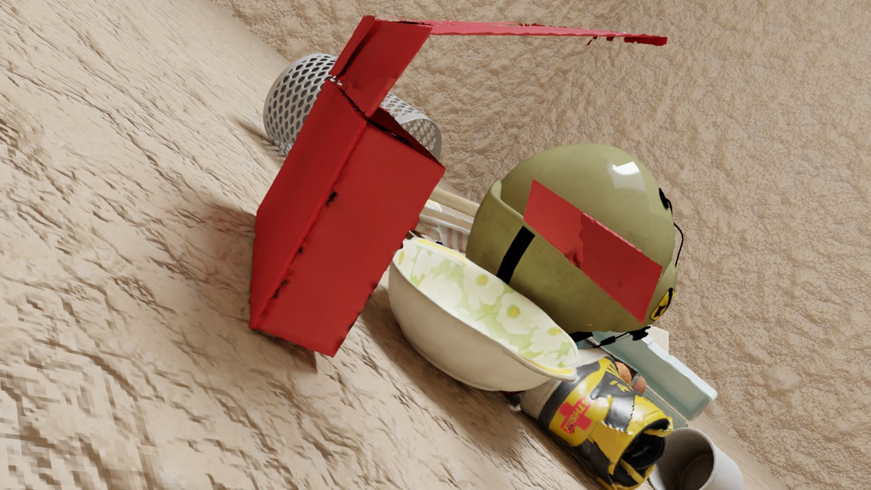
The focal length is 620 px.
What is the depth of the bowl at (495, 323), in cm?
54.4
